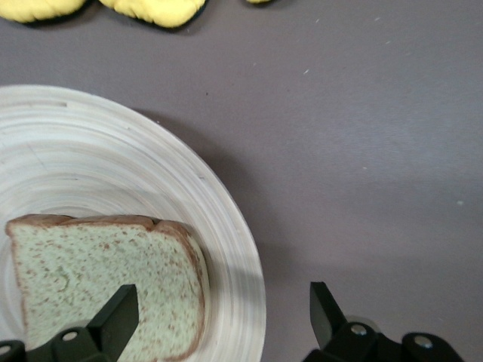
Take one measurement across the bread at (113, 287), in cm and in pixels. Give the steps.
True span ~ 13.2 cm
Endpoints: (20, 287), (208, 289)
Span in the image = sqrt((208 - 20)**2 + (289 - 287)**2) = 188 px
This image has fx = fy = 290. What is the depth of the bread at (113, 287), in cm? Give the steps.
Depth = focal length * true span / span in the image = 290 * 13.2 / 188 = 20.4 cm
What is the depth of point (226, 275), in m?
0.198
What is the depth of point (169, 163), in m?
0.190
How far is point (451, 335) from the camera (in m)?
0.225
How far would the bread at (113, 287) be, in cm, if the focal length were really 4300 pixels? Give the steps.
Depth = focal length * true span / span in the image = 4300 * 13.2 / 188 = 301.9 cm
